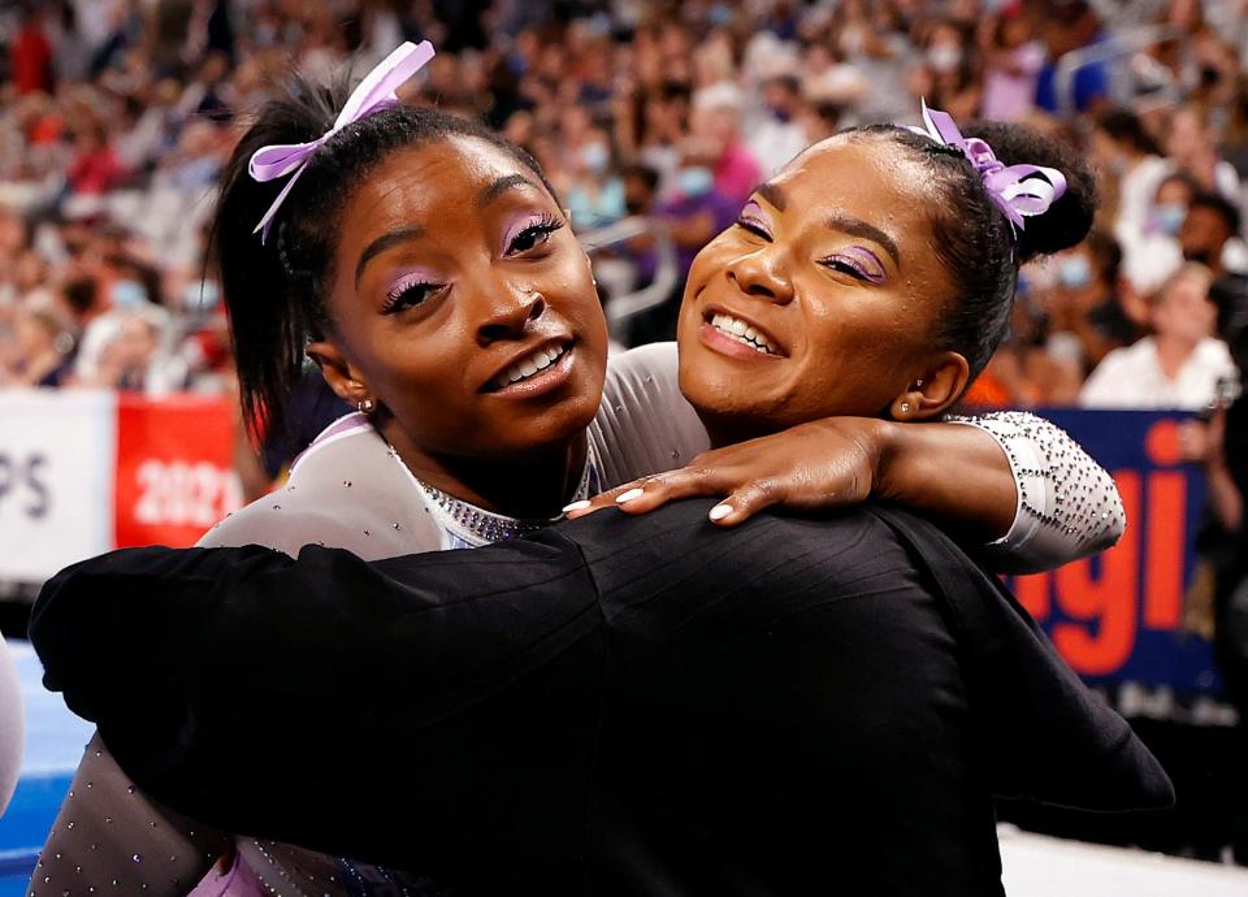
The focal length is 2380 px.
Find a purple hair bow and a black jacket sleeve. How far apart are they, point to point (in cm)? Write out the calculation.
Purple hair bow: pixel (351, 113), depth ≈ 139.1 cm
Black jacket sleeve: pixel (342, 693), depth ≈ 107.9 cm
Offset across the image ≈ 30.9 cm
Depth offset = 139.1 - 107.9 = 31.2 cm
Straight-line distance = √(offset across the image² + depth offset²) = √(30.9² + 31.2²) = 43.9 cm
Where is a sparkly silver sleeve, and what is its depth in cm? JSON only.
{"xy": [1051, 494], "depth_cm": 129.2}
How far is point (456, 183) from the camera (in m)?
1.32
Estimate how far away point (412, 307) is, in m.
1.31
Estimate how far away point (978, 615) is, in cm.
115.3
